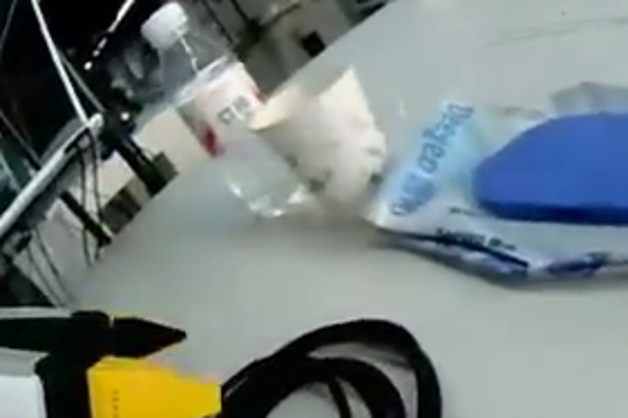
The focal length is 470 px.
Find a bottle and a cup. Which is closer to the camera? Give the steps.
Bottle: pixel (208, 83), depth: about 28.6 cm
Cup: pixel (316, 119), depth: about 24.0 cm
Depths: 24.0 < 28.6
Closer to the camera: cup
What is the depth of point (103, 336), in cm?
18.3
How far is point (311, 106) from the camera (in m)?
0.236
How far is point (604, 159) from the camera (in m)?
0.196
